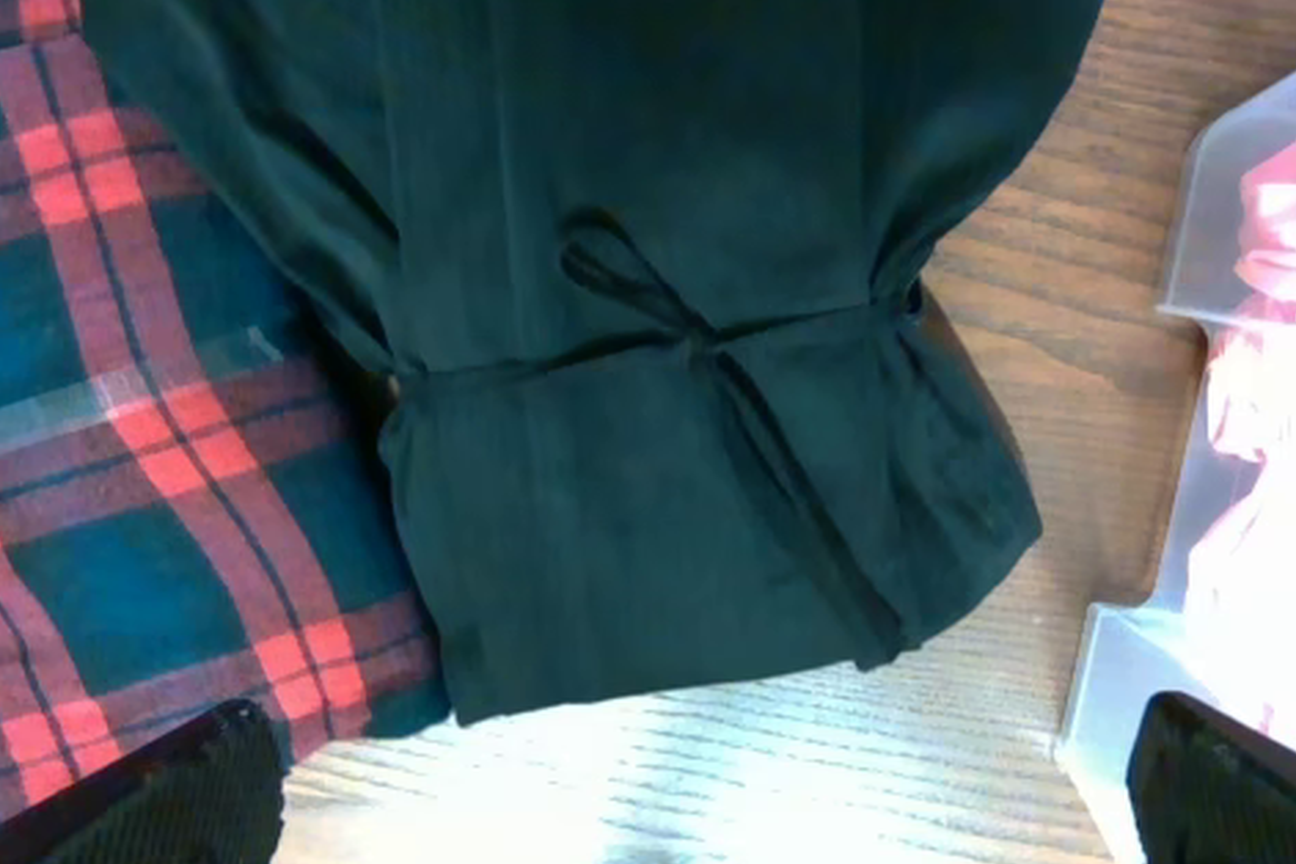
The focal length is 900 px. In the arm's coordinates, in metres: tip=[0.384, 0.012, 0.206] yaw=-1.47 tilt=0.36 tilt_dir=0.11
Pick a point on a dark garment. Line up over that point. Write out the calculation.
Dark garment: at (681, 345)
Going straight down, the gripper lands at: (685, 488)
Offset right in the image ≈ -0.001 m
Offset up in the image ≈ 0.042 m
Image right, in the arm's axes = (cos(yaw), sin(yaw)) = (cos(-1.47), sin(-1.47)) = (0.101, -0.995)
Image up, in the arm's axes = (-sin(yaw), cos(yaw)) = (0.995, 0.101)
Move = offset right × image right + offset up × image up = -0.001 × (0.101, -0.995) + 0.042 × (0.995, 0.101) = (0.042, 0.005) m
Goal = tip + move = (0.384, 0.012) + (0.042, 0.005) = (0.426, 0.017) m
Length of the move = √(0.042² + 0.005²) = 0.042 m
Lined up before the move (within 0.02 m)? 0.042 ≥ 0.02, so no
